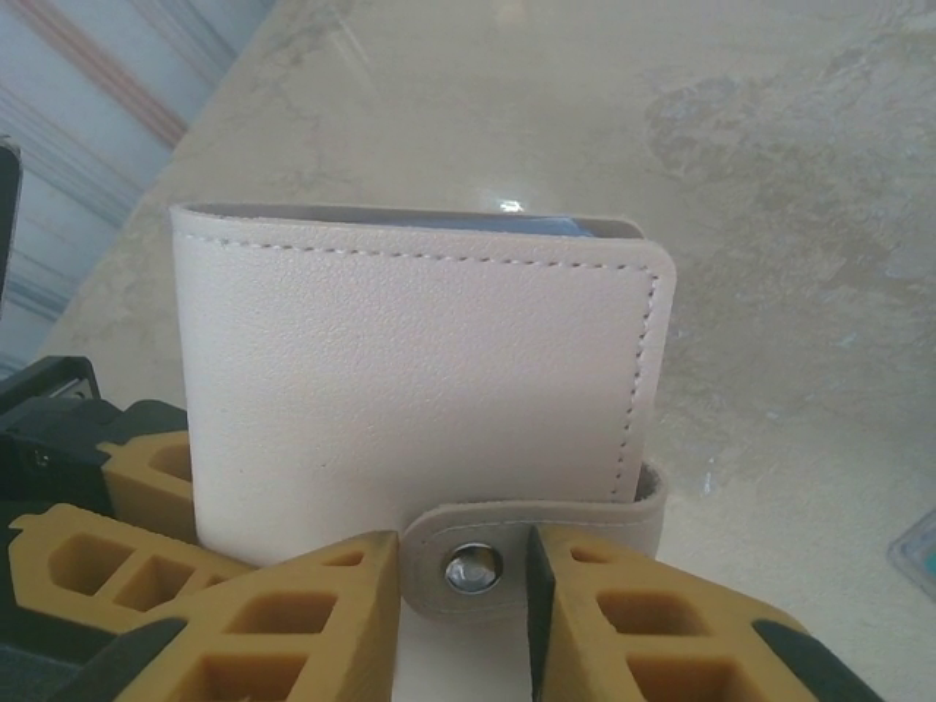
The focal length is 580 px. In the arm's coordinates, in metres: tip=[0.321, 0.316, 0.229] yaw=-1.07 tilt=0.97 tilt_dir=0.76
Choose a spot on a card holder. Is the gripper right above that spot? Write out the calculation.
Card holder: pixel (417, 388)
Spot straight below the gripper: (468, 555)
Gap right in the picture ≈ 0.000 m
Gap up in the picture ≈ 0.021 m
Picture right, in the arm's axes = (cos(yaw), sin(yaw)) = (cos(-1.07), sin(-1.07)) = (0.480, -0.877)
Picture up, in the arm's axes = (-sin(yaw), cos(yaw)) = (0.877, 0.480)
Move = gap right × picture right + gap up × picture up = 0.000 × (0.480, -0.877) + 0.021 × (0.877, 0.480) = (0.018, 0.010) m
Target = tip + move = (0.321, 0.316) + (0.018, 0.010) = (0.339, 0.326) m
Distance to move = √(0.018² + 0.010²) = 0.021 m
Lined up (within 0.02 m)? 0.021 ≥ 0.02, so no
